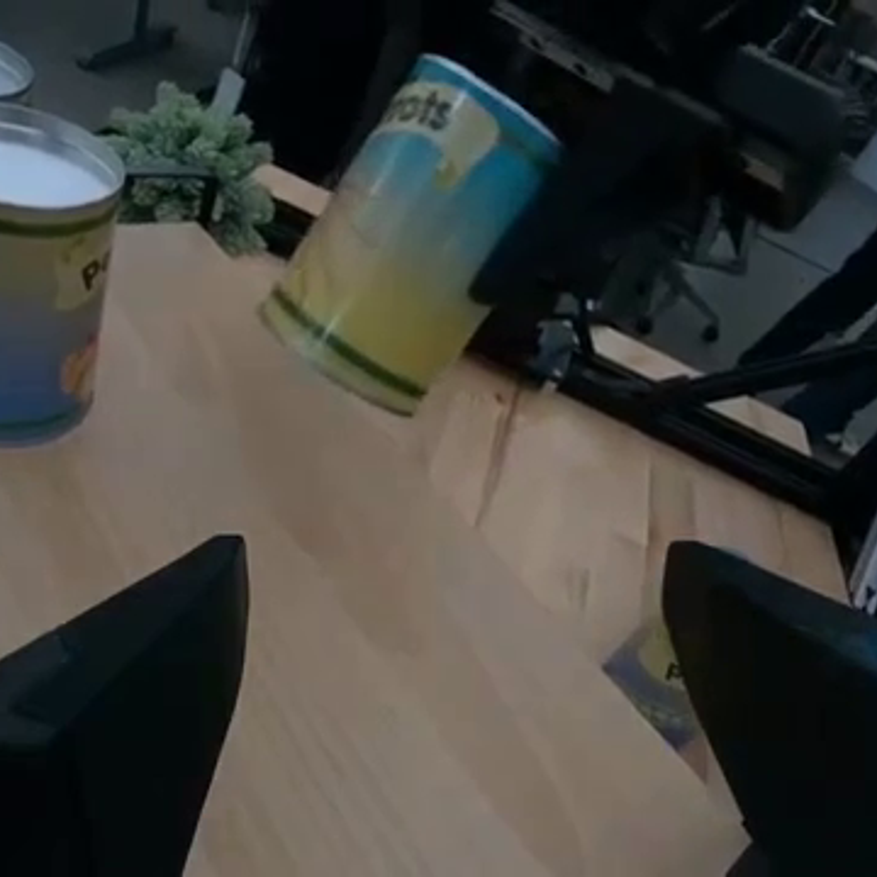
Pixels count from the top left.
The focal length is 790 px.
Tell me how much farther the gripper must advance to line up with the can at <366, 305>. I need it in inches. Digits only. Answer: 6.5
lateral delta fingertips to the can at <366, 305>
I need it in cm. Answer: 2.3 to the left
